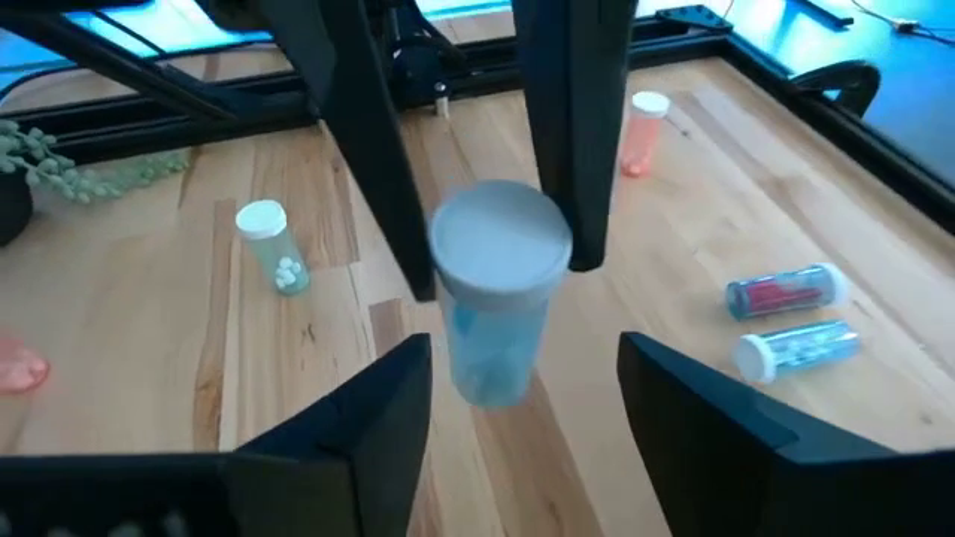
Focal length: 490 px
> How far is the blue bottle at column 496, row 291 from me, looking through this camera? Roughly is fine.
8 cm
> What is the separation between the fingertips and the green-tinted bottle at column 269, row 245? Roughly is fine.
22 cm
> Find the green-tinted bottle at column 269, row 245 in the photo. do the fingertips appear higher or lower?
lower
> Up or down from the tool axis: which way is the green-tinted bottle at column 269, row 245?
down
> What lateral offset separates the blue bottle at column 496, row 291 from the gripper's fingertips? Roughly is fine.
left 1 cm
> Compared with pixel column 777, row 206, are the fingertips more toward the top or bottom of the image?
bottom
